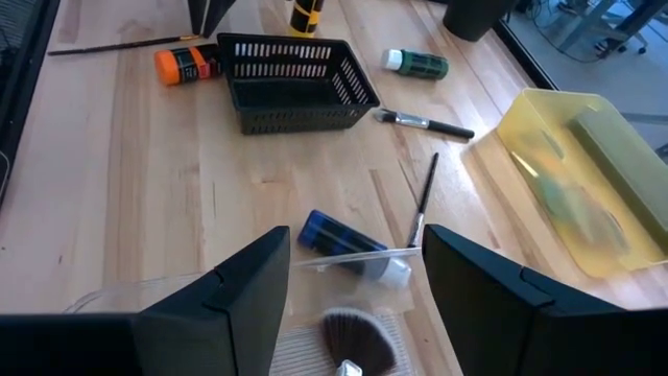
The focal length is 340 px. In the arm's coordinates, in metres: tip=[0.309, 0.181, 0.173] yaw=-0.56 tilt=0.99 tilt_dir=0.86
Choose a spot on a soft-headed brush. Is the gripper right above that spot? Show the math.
Soft-headed brush: at (358, 336)
Where the gripper would land: (291, 348)
Gap right in the image ≈ 0.050 m
Gap up in the image ≈ 0.008 m
Image right, in the arm's axes = (cos(yaw), sin(yaw)) = (cos(-0.56), sin(-0.56)) = (0.847, -0.531)
Image up, in the arm's axes = (-sin(yaw), cos(yaw)) = (0.531, 0.847)
Move = gap right * image right + gap up * image up = 0.050 * (0.847, -0.531) + 0.008 * (0.531, 0.847) = (0.047, -0.020) m
New position = tip + move = (0.309, 0.181) + (0.047, -0.020) = (0.356, 0.161) m
Distance to move = sqrt(0.047^2 + (-0.020)^2) = 0.051 m
Lined up (within 0.02 m)? 0.051 >= 0.02, so no
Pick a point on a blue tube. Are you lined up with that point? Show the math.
Blue tube: at (350, 248)
Where the gripper would land: (291, 348)
Gap right in the image ≈ 0.041 m
Gap up in the image ≈ 0.075 m
Image right, in the arm's axes = (cos(yaw), sin(yaw)) = (cos(-0.56), sin(-0.56)) = (0.847, -0.531)
Image up, in the arm's axes = (-sin(yaw), cos(yaw)) = (0.531, 0.847)
Move = gap right * image right + gap up * image up = 0.041 * (0.847, -0.531) + 0.075 * (0.531, 0.847) = (0.075, 0.042) m
New position = tip + move = (0.309, 0.181) + (0.075, 0.042) = (0.384, 0.223) m
Distance to move = sqrt(0.075^2 + 0.042^2) = 0.086 m
Lined up (within 0.02 m)? 0.086 >= 0.02, so no
